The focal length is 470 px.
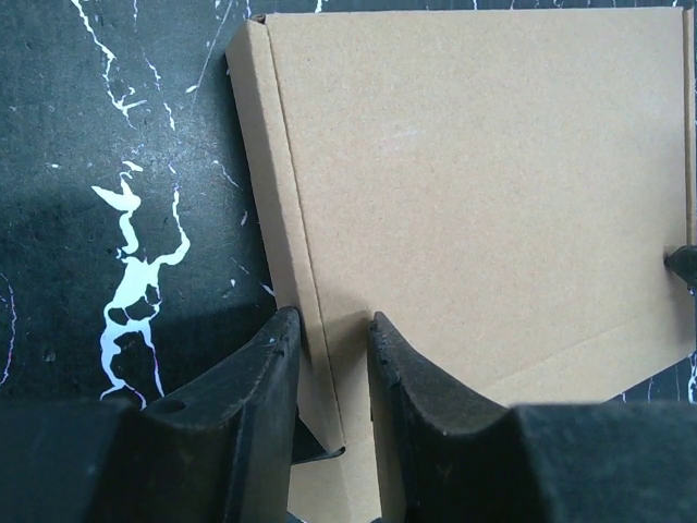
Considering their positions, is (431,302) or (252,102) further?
(431,302)

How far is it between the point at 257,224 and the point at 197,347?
0.046m

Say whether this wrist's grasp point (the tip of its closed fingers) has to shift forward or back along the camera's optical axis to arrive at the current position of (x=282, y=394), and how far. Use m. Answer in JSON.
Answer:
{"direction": "back", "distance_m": 0.046}

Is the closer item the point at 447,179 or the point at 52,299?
the point at 52,299

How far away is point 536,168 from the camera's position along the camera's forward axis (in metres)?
0.175

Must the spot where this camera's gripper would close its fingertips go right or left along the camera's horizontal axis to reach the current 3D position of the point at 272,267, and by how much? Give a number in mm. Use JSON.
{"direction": "left", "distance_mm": 20}

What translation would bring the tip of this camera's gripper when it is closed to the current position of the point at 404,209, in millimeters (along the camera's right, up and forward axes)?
(23, 36, 2)

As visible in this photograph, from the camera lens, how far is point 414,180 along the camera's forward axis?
0.152 metres

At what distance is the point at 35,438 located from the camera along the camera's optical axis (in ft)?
0.103

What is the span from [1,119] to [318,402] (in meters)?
0.121

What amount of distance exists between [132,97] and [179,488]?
0.127m

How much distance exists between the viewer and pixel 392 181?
0.148 m

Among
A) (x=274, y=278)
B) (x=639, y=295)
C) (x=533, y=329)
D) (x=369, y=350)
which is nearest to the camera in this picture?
(x=369, y=350)

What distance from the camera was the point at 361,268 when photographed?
5.76 inches

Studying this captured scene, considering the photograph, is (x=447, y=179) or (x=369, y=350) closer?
(x=369, y=350)

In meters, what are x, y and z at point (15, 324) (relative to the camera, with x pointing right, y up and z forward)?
(-0.096, -0.018, 0.132)

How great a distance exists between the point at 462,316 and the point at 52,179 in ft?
0.447

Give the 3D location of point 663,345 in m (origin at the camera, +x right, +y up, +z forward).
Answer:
(0.150, -0.040, 0.224)

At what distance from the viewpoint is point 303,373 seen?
149mm

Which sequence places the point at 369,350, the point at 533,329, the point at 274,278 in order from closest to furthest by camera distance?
1. the point at 369,350
2. the point at 274,278
3. the point at 533,329

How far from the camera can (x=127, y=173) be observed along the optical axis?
0.465 feet

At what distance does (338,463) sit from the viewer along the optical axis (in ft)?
0.491

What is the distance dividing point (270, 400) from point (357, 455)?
0.077 metres

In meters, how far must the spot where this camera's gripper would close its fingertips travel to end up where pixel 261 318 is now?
0.030

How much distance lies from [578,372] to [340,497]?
11.3 centimetres

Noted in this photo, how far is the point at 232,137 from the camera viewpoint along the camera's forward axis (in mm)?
155

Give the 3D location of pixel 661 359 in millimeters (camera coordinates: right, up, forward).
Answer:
(149, -46, 224)
